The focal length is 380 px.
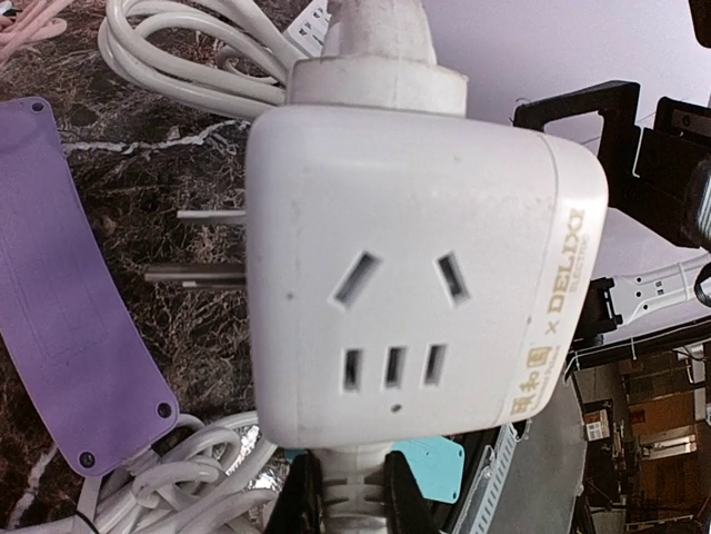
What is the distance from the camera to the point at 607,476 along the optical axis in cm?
240.3

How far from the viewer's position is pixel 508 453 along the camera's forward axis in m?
0.401

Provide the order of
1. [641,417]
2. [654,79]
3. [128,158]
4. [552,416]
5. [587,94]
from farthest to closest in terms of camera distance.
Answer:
[641,417] > [552,416] > [654,79] > [128,158] > [587,94]

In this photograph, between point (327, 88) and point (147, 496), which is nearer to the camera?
point (327, 88)

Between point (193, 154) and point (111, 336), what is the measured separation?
5.34 inches

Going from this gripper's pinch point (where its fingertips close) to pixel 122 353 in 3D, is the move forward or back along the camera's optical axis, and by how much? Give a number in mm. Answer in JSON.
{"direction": "forward", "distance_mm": 29}

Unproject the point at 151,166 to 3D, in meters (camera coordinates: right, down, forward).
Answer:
(-0.111, -0.058, 0.193)

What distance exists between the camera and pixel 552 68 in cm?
48.8

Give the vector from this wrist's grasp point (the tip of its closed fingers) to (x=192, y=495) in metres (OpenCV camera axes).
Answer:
(-0.066, 0.041, 0.039)

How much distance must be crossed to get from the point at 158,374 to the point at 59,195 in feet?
0.266

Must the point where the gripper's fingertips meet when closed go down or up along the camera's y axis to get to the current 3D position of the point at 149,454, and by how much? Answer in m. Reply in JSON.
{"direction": "down", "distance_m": 0.029}

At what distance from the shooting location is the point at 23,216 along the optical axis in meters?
0.105

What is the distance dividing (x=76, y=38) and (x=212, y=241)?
0.164 meters

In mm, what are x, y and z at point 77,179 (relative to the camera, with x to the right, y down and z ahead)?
(-138, -45, 158)

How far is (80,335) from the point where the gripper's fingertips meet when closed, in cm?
10.3

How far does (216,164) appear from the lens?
0.746 ft

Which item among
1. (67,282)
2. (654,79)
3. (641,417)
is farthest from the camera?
(641,417)

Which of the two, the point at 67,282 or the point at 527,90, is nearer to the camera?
the point at 67,282

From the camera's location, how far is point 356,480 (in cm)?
7.6

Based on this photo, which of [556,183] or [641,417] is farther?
[641,417]

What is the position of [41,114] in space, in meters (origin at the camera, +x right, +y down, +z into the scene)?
(-0.132, -0.067, 0.119)

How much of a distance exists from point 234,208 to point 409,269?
0.200 meters

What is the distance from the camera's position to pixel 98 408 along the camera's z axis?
0.109 m

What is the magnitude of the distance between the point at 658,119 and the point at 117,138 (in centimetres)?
29.1

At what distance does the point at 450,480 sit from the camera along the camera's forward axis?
0.258m

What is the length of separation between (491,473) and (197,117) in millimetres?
438

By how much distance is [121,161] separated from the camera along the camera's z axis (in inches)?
7.07
